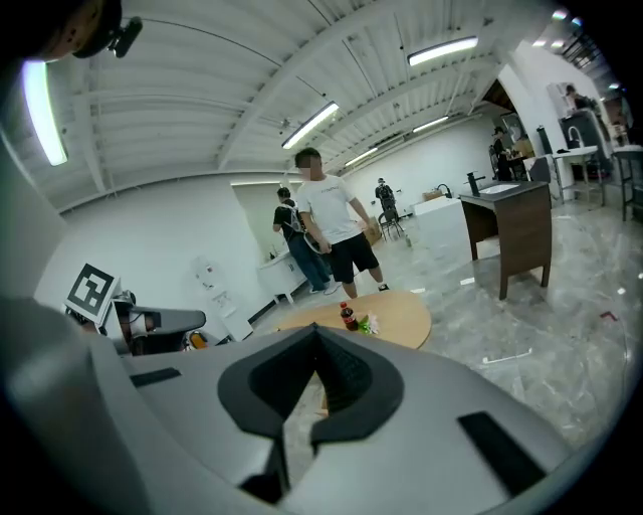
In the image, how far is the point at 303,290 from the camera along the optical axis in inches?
114.50

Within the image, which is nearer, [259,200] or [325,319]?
[325,319]

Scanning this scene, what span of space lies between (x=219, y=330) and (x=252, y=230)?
188.1cm

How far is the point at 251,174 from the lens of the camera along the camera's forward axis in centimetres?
307.6

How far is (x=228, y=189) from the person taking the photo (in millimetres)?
2563

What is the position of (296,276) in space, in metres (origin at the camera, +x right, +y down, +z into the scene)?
(-0.409, 0.401, 2.745)

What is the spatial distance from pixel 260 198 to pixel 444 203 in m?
3.578

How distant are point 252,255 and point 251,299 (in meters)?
0.789

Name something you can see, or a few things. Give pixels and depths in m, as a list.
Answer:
- table (397,316): 0.650 m

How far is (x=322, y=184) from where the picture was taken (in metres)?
1.259

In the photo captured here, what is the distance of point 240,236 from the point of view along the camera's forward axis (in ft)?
8.485

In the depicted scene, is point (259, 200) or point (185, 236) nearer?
point (185, 236)

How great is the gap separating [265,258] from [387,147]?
4.985 metres

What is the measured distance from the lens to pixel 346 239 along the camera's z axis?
1340 millimetres

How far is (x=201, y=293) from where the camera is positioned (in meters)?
1.878

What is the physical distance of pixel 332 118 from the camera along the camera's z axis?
2472 millimetres

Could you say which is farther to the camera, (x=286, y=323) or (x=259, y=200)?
(x=259, y=200)

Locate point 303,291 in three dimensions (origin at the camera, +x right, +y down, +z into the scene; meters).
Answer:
(-0.292, 0.706, 2.846)
